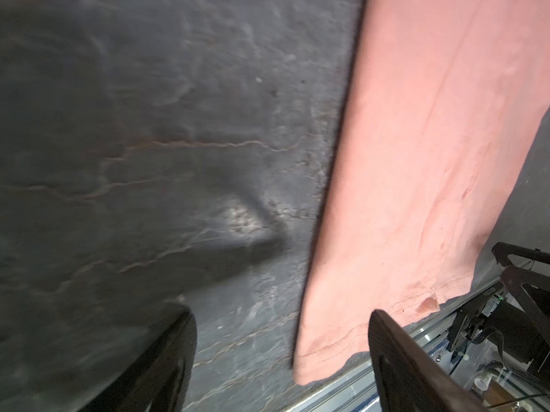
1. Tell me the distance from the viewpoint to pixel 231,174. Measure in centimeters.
Roughly 8.3 cm from the viewpoint.
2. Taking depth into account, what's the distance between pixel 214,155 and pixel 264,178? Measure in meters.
Around 0.021 m, point to point.
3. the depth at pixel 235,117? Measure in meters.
Its depth is about 0.077 m.
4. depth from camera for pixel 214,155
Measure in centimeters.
Looks like 7.8 cm.
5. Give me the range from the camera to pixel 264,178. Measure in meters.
I'd say 0.090 m.
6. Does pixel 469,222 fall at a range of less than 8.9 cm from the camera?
no
